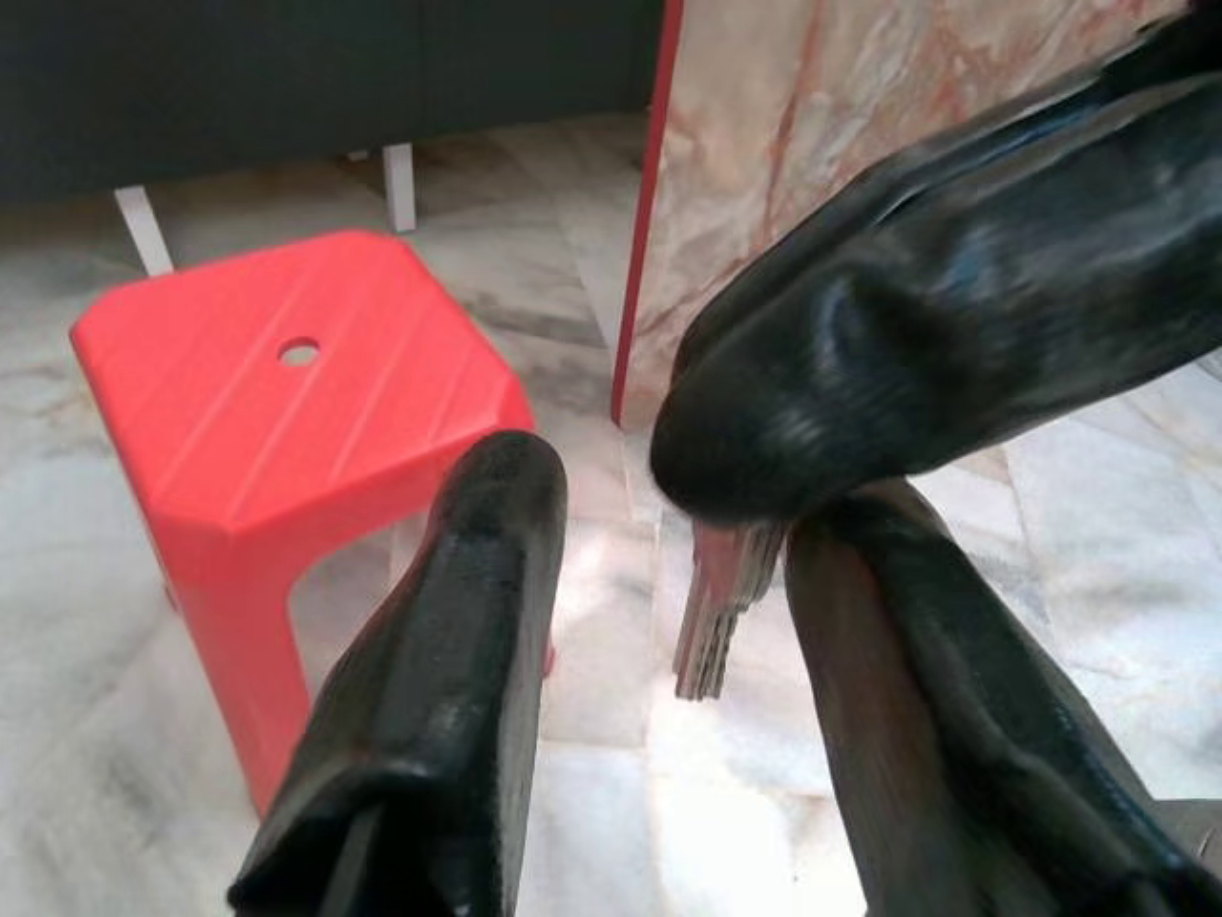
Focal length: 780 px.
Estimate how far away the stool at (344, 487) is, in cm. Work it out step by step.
Real size ≈ 26.7 cm
Edge pixels: (161, 561), (530, 414)
Apparent size = √((530 - 161)² + (561 - 414)²) = 397 px
Distance from the camera = focal length × real size / apparent size = 780 × 26.7 / 397 = 52.5 cm
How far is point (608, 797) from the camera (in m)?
0.839
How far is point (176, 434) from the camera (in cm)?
51.9
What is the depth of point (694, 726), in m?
0.900
